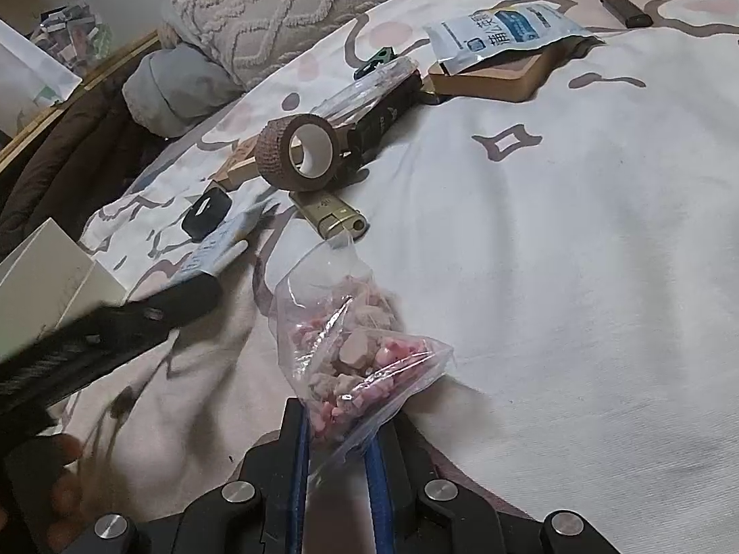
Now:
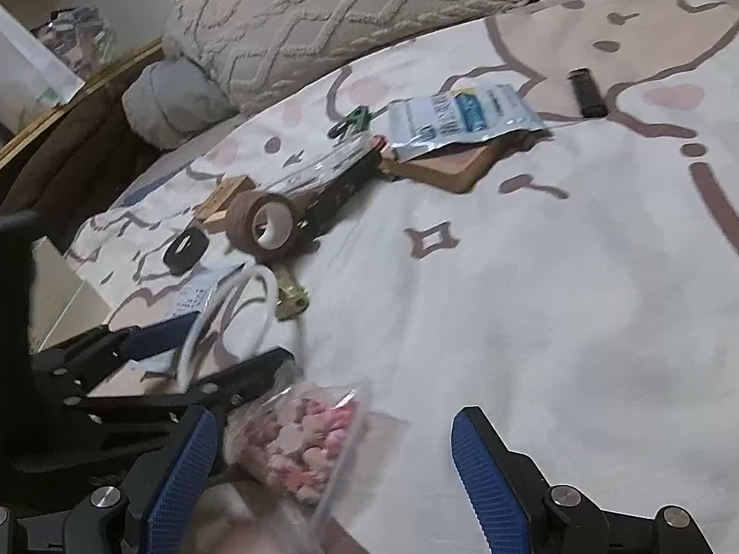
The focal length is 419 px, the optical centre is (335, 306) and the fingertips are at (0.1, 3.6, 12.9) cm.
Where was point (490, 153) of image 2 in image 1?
[546, 61]
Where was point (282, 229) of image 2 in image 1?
[323, 156]
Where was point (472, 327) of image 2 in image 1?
[595, 210]
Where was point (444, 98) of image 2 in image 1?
[484, 16]
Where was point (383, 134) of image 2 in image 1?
[420, 60]
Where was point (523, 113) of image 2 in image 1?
[570, 24]
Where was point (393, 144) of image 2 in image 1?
[439, 60]
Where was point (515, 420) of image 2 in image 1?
[682, 300]
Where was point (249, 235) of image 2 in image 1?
[286, 161]
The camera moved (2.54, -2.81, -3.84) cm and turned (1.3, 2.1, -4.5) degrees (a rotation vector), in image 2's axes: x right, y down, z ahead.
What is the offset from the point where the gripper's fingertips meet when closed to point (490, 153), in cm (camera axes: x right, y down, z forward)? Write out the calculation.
Same point in image 1: (546, 61)
Lens distortion: too large to triangulate
Depth: about 22.0 cm
Right of the camera: about 9.0 cm
Down from the camera: about -8.9 cm
From the fingertips = (right, down, depth) - fingertips = (9.0, -8.9, 22.0) - (0.1, 3.6, 12.9) = (8.9, -12.5, 9.1) cm
Would the fingertips close on that exact spot? no
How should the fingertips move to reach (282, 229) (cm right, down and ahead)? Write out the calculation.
Same point in image 1: (323, 156)
Lens distortion: too large to triangulate
Depth: about 25.3 cm
Right of the camera = (x - centre x) * depth / focal length = (282 - 335) * 25.3 / 419 = -3.2 cm
Down from the camera = (y - centre y) * depth / focal length = (229 - 306) * 25.3 / 419 = -4.6 cm
From the fingertips = (right, down, depth) - fingertips = (-3.2, -4.6, 25.3) - (0.1, 3.6, 12.9) = (-3.3, -8.2, 12.4) cm
Would the fingertips close on that exact spot? no
